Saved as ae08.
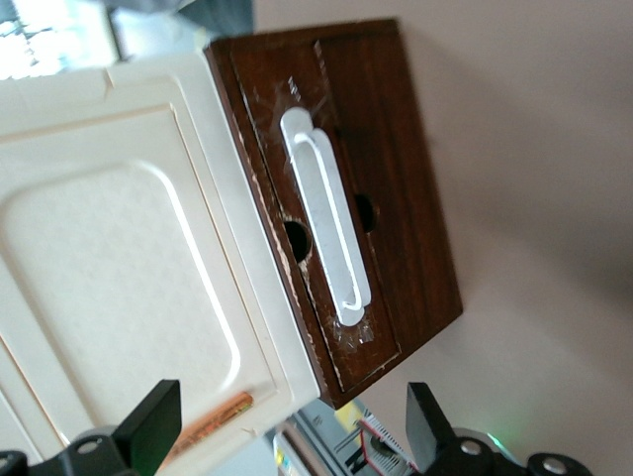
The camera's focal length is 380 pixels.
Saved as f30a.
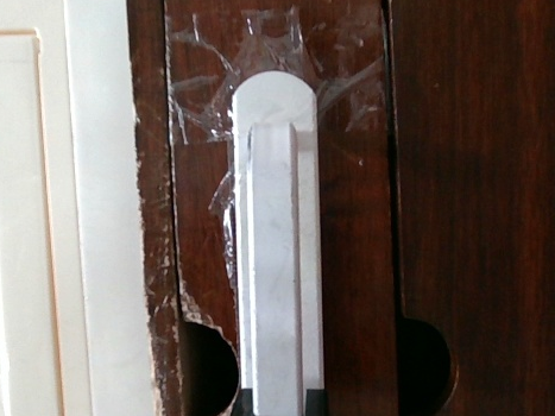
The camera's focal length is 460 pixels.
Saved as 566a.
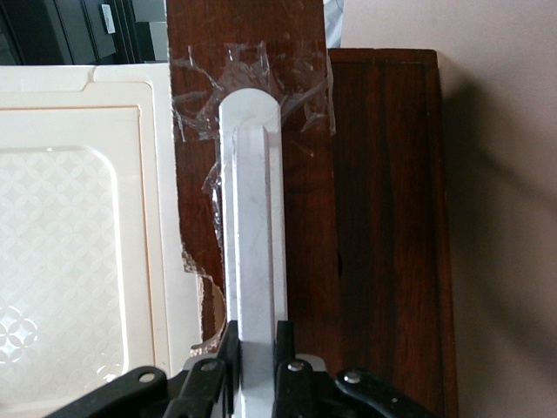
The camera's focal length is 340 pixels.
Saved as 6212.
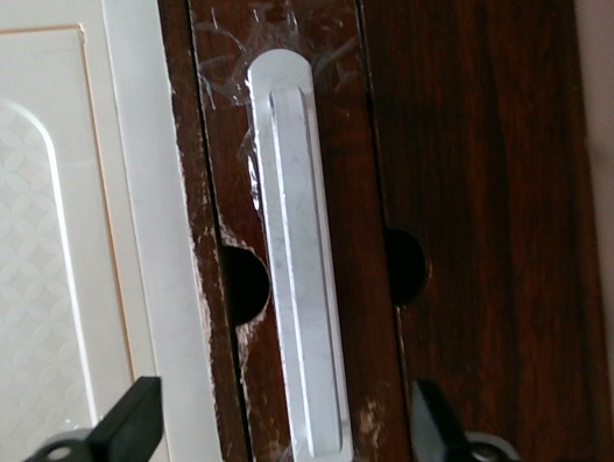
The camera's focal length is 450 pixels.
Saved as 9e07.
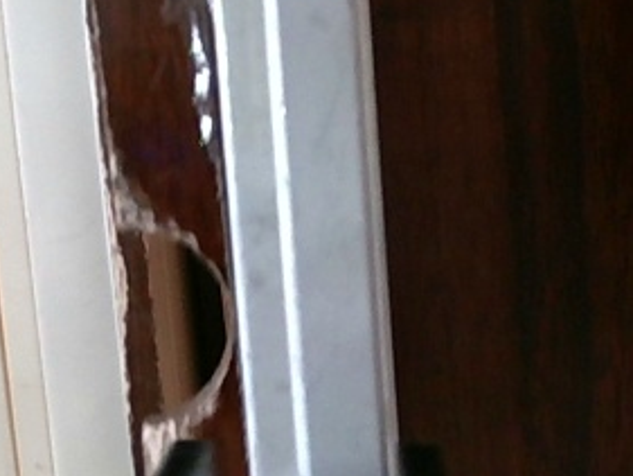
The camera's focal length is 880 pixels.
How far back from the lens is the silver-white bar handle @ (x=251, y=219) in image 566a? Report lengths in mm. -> 138 mm.
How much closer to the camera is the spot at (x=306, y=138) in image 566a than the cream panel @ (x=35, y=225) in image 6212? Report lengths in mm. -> 59 mm.
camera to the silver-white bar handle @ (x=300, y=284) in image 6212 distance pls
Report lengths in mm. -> 210 mm.
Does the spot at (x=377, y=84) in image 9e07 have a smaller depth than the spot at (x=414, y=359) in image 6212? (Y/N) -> Y.
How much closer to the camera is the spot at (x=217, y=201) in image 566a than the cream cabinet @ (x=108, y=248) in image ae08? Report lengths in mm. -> 113 mm.
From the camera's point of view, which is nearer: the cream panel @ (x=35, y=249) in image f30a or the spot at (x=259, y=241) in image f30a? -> The spot at (x=259, y=241) in image f30a.
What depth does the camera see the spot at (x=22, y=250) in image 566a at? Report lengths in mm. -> 267 mm.
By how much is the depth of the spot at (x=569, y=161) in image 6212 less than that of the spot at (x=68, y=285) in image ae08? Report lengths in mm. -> 40 mm.
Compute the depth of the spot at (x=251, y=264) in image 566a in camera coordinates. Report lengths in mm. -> 138 mm.
